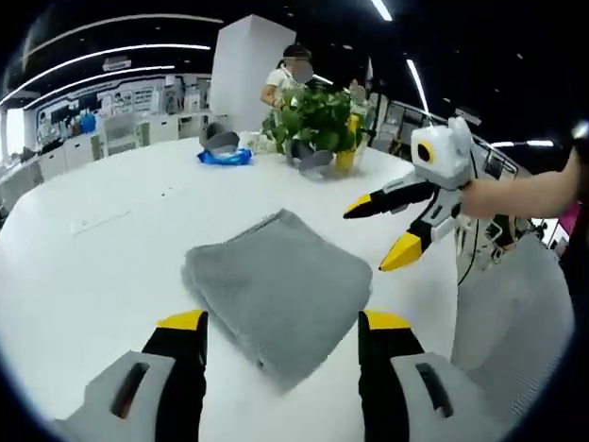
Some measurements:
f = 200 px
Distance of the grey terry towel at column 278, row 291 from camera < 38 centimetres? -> Yes
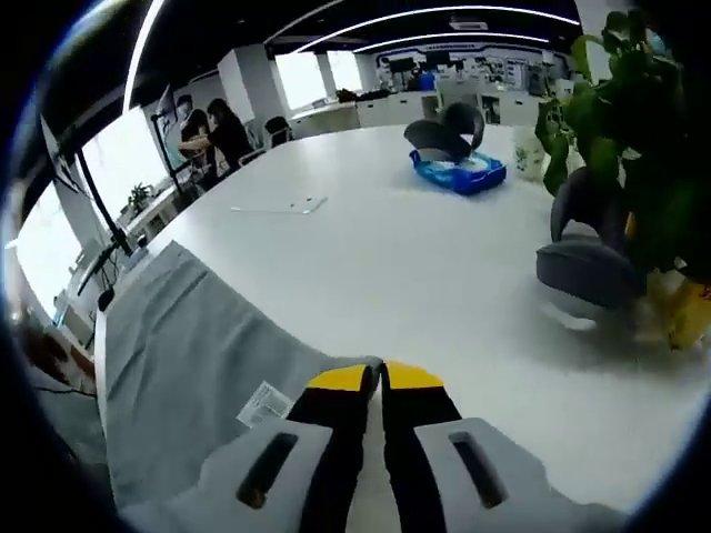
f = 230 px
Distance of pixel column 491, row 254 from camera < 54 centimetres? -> Yes
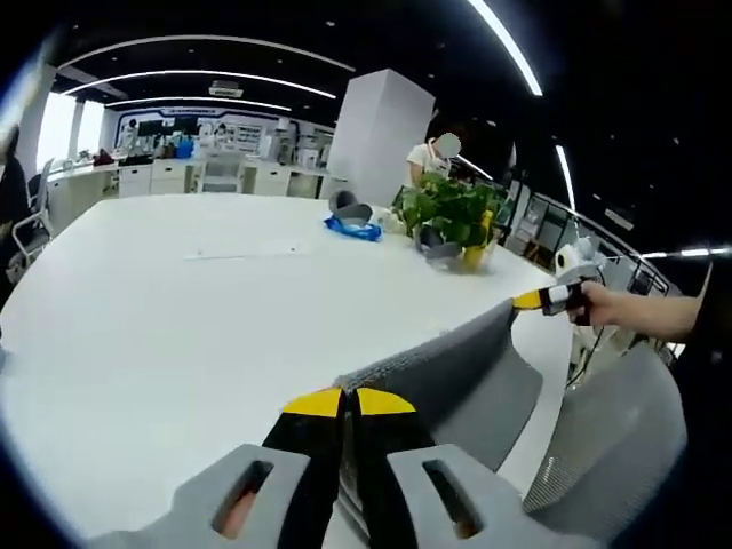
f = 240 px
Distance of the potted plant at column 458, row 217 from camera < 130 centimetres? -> Yes
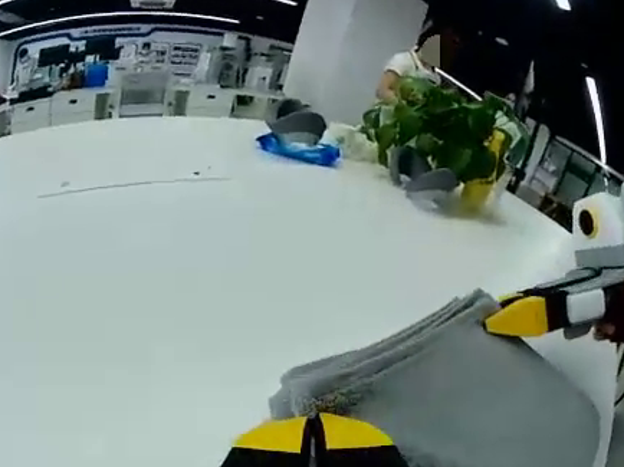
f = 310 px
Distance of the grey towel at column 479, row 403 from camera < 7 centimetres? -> No
